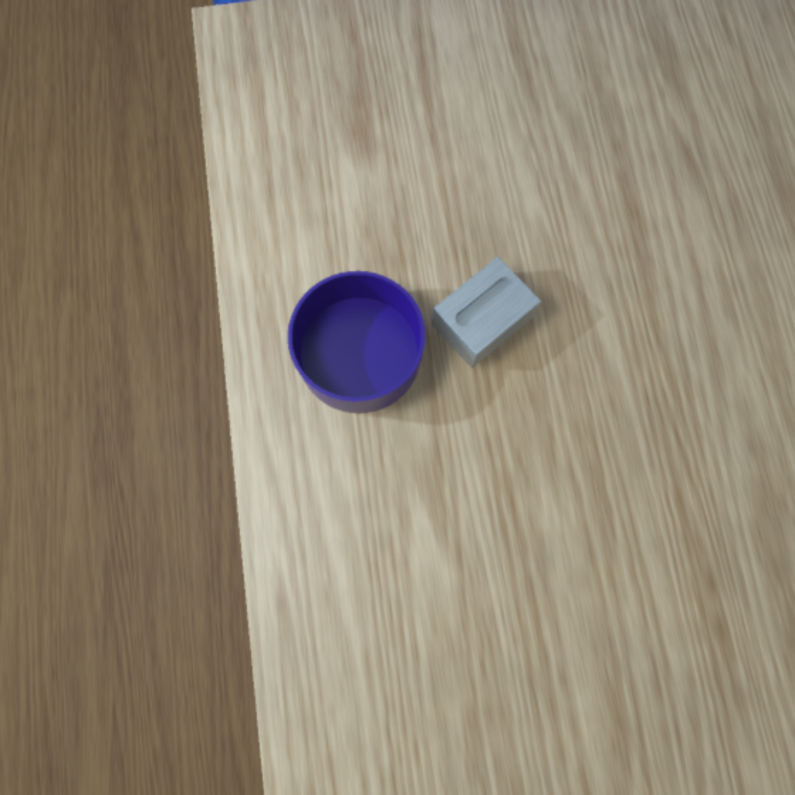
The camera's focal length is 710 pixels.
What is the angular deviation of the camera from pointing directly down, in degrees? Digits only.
14
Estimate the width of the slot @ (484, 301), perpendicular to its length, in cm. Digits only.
1.2
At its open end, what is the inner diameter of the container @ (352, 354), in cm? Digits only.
9.4
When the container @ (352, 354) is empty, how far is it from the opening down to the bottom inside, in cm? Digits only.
4.1
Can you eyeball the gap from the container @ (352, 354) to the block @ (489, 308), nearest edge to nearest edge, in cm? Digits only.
1.2
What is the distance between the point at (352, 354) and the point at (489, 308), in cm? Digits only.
11.0
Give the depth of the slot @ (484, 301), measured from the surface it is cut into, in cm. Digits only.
0.7
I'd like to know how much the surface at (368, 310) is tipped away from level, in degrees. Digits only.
0
